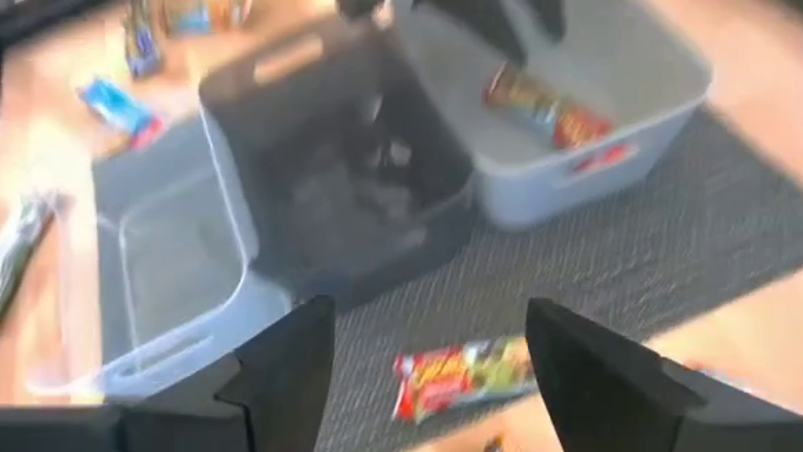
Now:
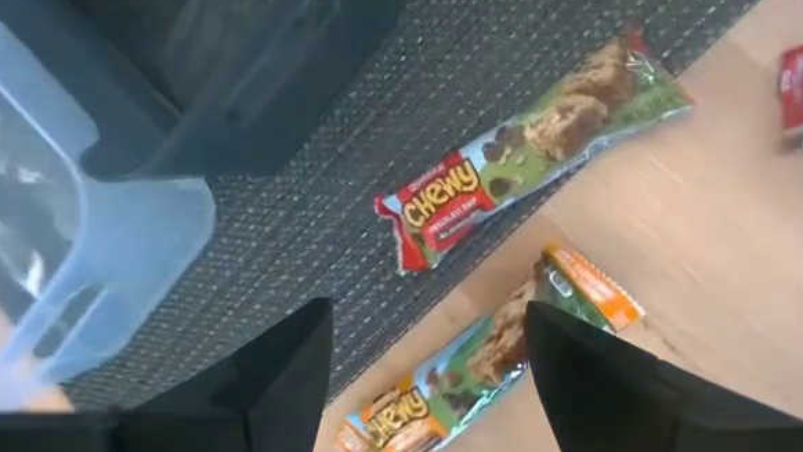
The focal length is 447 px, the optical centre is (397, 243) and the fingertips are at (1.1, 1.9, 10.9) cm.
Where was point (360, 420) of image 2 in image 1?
out of view
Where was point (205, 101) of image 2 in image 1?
[329, 264]
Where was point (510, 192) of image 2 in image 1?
[483, 389]
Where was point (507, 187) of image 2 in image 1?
[483, 384]
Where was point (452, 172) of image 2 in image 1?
[453, 358]
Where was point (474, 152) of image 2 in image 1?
[471, 352]
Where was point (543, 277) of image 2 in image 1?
out of view
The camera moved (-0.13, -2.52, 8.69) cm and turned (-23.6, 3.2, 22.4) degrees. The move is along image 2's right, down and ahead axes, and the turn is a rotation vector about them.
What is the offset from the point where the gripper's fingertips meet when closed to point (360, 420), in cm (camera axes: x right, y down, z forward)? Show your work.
Match in image 1: out of view, so can't triangulate
Estimated depth ~ 18.3 cm
Right of the camera = (x - centre x) * depth / focal length = (360 - 397) * 18.3 / 447 = -1.5 cm
Down from the camera = (y - centre y) * depth / focal length = (420 - 243) * 18.3 / 447 = 7.2 cm
Offset = (right, down, depth) - fingertips = (-1.5, 7.2, 18.3) - (1.1, 1.9, 10.9) = (-2.6, 5.3, 7.4) cm
If I closed now, would that point be between the fingertips? no
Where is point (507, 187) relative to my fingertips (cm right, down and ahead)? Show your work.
Match in image 1: (483, 384)
Lens distortion: small
Corrected for the turn = (483, 384) rotated by (23.6, -3.2, -22.4) degrees = (466, 163)
Parallax in x = 466 - 507 = -41 px
Pixels from centre = 466 - 397 = 69 px
Depth = (focal length * move right - pixels from centre * move ahead) / parallax = (447 * (-0.13) - 69 * 8.69) / (-41) = (-58.11 - 599.61) / (-41) = -657.72 / (-41) = 16.0 cm
Right of the camera = (x - centre x) * depth / focal length = (507 - 397) * 16.0 / 447 = 3.9 cm
Down from the camera = (y - centre y) * depth / focal length = (187 - 243) * 16.0 / 447 = -2.0 cm
Offset = (right, down, depth) - fingertips = (3.9, -2.0, 16.0) - (1.1, 1.9, 10.9) = (2.8, -3.9, 5.1) cm
If I closed now, would that point be between the fingertips? no
